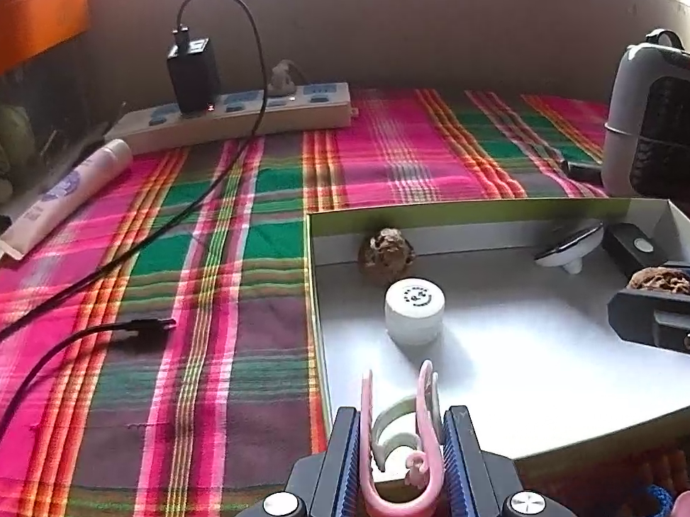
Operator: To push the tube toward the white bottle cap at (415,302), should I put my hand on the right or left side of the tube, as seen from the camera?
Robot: Left
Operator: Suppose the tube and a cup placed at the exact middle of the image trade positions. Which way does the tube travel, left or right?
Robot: Right
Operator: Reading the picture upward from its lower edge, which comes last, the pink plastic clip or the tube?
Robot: The tube
